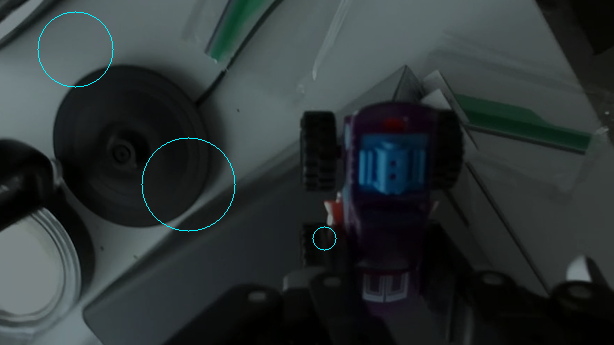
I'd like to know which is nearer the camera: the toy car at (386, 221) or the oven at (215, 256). the toy car
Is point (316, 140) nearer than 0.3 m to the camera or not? yep
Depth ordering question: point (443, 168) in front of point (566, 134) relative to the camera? yep
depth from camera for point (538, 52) about 0.421 m
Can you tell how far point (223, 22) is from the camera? about 0.430 m
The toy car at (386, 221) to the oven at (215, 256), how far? about 0.138 m
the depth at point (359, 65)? about 0.430 m
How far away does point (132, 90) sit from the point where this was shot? about 0.439 m
